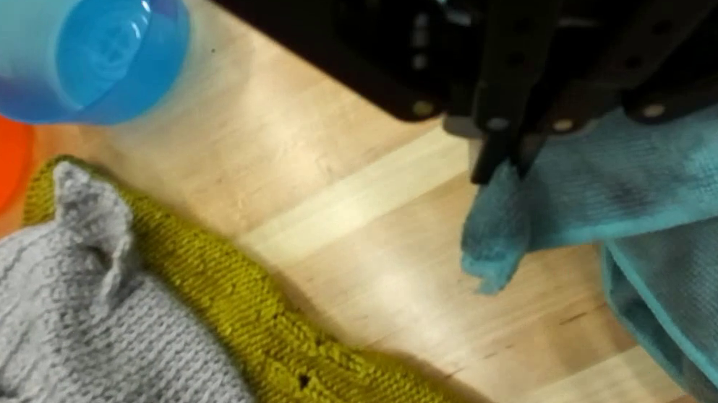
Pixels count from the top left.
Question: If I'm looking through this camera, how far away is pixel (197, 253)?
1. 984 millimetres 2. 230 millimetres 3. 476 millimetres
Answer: 2. 230 millimetres

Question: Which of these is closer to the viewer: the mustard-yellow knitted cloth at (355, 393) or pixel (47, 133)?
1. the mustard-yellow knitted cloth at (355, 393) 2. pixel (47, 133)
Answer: 1. the mustard-yellow knitted cloth at (355, 393)

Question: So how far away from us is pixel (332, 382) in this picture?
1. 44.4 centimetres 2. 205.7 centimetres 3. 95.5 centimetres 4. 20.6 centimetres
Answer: 4. 20.6 centimetres

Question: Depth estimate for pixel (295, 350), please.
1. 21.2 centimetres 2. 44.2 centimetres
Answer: 1. 21.2 centimetres

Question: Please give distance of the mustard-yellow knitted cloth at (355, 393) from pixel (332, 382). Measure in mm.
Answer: 10 millimetres

